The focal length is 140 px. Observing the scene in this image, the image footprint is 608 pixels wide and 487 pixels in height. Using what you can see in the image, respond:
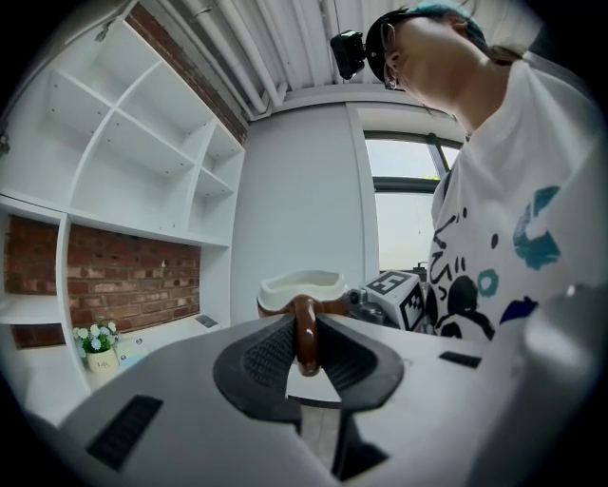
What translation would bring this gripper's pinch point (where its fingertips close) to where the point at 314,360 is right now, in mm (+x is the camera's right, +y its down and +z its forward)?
(-1, 30, -26)

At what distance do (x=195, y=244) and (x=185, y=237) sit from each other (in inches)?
11.08

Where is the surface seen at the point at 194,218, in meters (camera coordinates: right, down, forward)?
(-0.675, -0.147, 0.742)

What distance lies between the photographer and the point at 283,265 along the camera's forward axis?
1.03 meters

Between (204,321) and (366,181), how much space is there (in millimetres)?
1418

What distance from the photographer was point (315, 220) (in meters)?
1.02

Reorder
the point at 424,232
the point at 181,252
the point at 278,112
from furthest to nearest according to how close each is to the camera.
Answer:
the point at 278,112, the point at 424,232, the point at 181,252

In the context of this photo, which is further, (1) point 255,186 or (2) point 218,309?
(1) point 255,186

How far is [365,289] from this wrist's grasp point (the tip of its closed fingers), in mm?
114

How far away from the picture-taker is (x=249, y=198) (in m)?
1.18

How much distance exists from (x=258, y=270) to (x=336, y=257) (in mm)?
594

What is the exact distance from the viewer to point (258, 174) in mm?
1199

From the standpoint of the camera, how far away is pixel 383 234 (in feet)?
3.92

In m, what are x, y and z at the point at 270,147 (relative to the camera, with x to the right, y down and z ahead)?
(-0.338, -0.920, 1.228)

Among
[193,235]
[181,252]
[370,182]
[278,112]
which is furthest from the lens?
[278,112]

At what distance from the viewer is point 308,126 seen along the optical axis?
1.18 m

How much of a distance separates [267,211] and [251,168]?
51.0 centimetres

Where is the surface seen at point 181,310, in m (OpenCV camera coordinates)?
(-0.751, 0.417, 0.667)

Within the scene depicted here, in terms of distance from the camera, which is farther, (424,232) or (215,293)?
(424,232)

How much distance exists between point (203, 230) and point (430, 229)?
72.68 inches

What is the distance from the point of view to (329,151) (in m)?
1.09

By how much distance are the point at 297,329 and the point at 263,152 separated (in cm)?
152.8

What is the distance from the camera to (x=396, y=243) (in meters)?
1.16

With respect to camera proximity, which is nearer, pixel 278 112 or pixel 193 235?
pixel 193 235

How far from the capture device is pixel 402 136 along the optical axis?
1.27 m

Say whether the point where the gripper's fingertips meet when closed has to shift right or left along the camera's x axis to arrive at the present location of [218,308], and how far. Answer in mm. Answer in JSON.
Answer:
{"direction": "left", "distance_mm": 508}

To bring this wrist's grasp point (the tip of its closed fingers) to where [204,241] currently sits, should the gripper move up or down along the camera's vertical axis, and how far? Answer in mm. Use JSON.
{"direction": "up", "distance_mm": 59}
